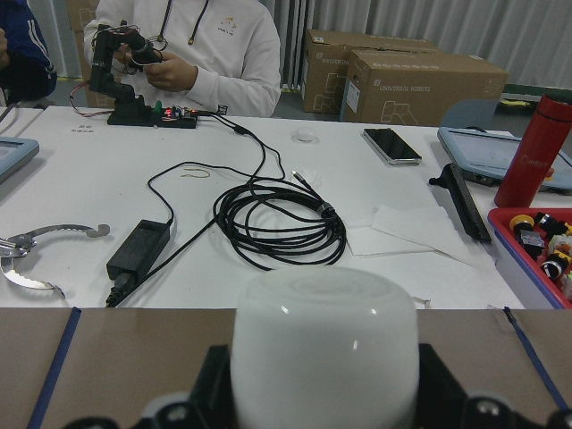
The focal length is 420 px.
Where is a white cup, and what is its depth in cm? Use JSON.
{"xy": [323, 345], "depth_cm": 11.1}
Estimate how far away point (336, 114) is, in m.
3.00
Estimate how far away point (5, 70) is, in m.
1.19
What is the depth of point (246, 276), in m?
0.60
